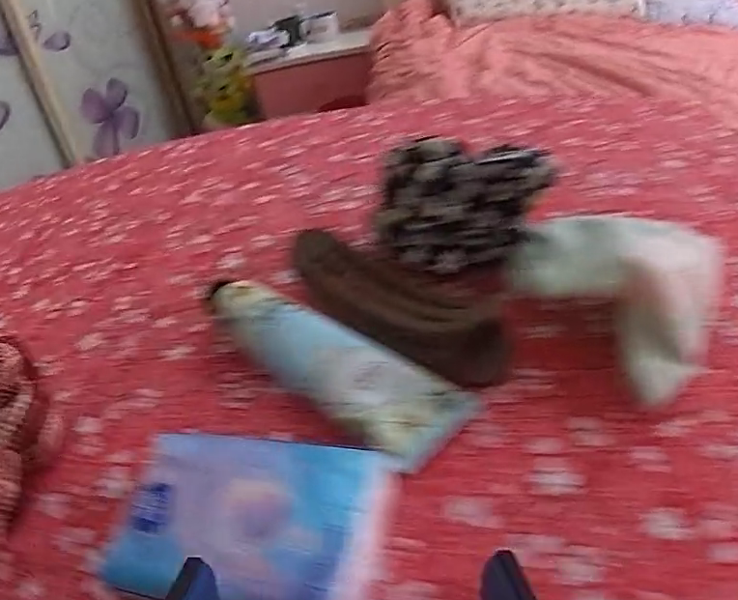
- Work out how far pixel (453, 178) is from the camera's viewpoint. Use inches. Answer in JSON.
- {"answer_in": 8.7}
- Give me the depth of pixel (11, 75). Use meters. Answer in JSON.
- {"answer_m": 1.295}
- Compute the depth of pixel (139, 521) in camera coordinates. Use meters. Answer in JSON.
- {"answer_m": 0.147}
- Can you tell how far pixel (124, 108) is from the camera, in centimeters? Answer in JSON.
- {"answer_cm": 183.3}
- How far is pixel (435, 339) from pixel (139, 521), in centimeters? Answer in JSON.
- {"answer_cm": 10.7}
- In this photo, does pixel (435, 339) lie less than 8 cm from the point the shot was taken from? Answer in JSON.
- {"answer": false}
